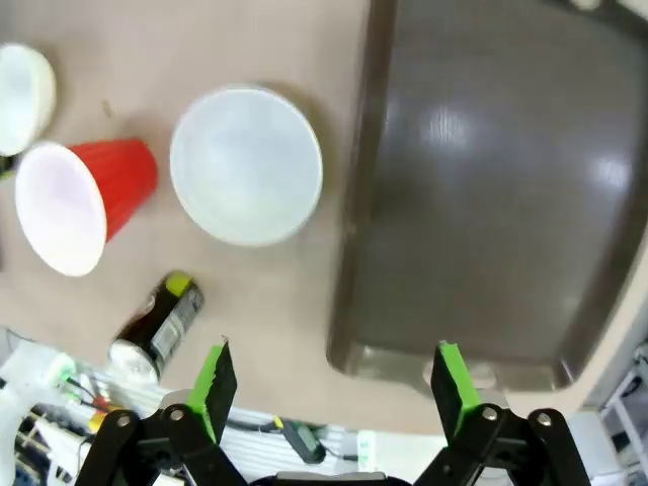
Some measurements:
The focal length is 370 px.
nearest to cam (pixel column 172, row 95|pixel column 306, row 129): pixel column 306, row 129
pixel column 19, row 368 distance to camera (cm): 54.2
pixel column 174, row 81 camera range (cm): 26.9
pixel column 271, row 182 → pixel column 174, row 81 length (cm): 12.3
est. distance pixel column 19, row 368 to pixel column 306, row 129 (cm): 76.6
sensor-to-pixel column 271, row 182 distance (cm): 29.0
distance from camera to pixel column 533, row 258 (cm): 29.8
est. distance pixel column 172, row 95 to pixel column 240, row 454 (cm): 75.6
